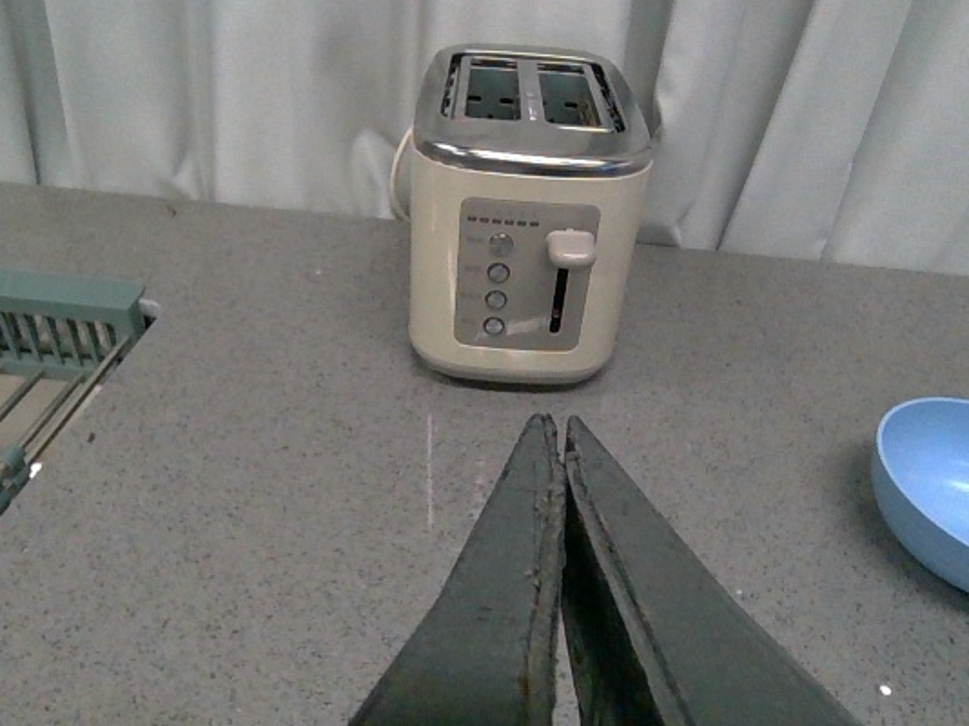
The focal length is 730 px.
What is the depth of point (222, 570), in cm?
38.8
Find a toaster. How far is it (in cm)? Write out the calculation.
Pixel: (534, 151)
Endpoints: (410, 209), (637, 220)
Span in pixels = sqrt((637 - 410)^2 + (220 - 209)^2) = 227 px
Physical span: about 14.2 cm
Distance from the camera = focal length * physical span / span in pixels = 730 * 14.2 / 227 = 45.7 cm
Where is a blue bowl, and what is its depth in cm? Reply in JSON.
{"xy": [964, 476], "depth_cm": 46.1}
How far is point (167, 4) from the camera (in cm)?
65.4
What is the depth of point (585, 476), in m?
0.083
